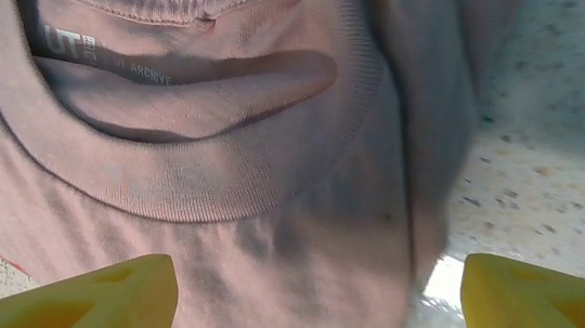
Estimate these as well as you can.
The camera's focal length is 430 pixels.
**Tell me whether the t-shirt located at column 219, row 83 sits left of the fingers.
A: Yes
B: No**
A

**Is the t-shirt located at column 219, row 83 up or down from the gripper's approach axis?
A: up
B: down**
A

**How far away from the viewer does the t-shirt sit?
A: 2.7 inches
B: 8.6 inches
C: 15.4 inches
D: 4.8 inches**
D

